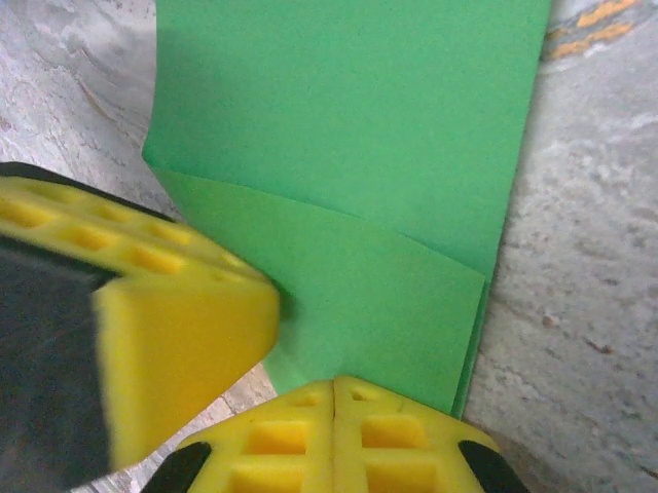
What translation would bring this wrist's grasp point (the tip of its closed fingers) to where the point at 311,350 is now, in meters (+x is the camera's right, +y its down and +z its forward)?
(-0.006, -0.011, 0.001)

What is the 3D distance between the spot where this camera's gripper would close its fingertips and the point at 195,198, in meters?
0.06

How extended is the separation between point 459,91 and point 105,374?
7.3 cm

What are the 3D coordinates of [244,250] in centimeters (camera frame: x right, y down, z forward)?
(-2.2, 0.1, 10.0)

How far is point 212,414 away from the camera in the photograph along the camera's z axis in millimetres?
130

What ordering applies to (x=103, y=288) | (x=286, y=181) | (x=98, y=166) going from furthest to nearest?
(x=98, y=166) → (x=286, y=181) → (x=103, y=288)

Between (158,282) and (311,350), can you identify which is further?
(311,350)

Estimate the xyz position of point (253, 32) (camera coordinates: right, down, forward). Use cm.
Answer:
(-1.7, -4.8, 8.9)

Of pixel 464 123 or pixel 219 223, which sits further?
pixel 219 223

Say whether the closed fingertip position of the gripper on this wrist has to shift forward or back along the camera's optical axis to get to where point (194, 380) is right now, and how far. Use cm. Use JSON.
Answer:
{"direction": "back", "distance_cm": 1.8}

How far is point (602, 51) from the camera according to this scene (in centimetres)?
5.4

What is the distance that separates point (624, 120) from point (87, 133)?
15.6cm

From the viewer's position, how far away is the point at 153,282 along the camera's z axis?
0.07m

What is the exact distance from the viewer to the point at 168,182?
0.11 metres

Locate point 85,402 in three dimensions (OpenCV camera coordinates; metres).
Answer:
(-0.040, 0.025, 0.065)

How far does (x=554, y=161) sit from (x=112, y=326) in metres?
0.07

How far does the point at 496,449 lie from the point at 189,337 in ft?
0.18

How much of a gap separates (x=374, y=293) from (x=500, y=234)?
0.089 feet

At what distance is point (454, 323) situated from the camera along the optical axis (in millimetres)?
73

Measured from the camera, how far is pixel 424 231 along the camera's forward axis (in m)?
0.07

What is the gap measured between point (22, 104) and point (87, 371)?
0.17 meters

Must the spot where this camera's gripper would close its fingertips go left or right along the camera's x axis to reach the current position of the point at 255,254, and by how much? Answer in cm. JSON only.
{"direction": "left", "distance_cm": 1.9}

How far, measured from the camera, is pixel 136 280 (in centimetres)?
6.5

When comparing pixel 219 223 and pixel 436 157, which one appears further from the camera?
pixel 219 223

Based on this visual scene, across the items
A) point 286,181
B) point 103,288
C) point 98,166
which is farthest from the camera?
point 98,166

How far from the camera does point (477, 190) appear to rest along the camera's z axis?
0.07 m

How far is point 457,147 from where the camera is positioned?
6.7cm
